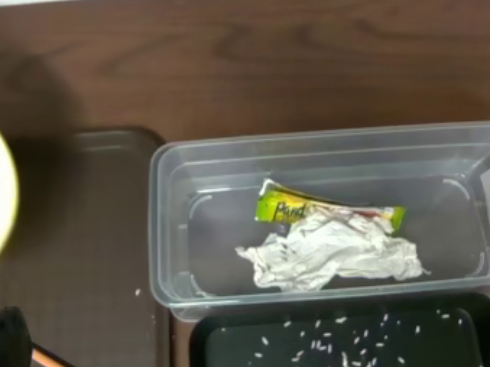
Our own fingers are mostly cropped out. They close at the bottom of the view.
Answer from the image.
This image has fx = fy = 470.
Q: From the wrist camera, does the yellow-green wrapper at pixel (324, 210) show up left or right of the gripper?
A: right
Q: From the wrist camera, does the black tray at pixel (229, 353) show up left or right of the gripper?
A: left
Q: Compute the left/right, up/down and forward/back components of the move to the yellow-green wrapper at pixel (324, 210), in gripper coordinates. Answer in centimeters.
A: right: 6.4 cm, down: 13.9 cm, forward: 31.9 cm
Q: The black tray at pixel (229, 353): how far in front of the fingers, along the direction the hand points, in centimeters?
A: about 24.8 cm
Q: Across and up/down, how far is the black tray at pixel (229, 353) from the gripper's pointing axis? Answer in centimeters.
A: left: 2.5 cm, down: 24.8 cm
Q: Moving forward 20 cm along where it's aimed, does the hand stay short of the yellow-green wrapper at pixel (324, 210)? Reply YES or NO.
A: YES
